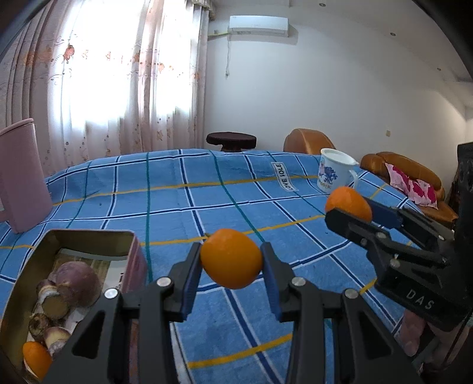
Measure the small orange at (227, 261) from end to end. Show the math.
True span ≈ 3.3 cm
Edge pixels: (211, 278), (250, 239)
Span in pixels = √((250 - 211)² + (278 - 239)²) = 55 px
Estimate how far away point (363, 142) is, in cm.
204.3
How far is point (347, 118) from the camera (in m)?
1.965
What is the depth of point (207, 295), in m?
0.165
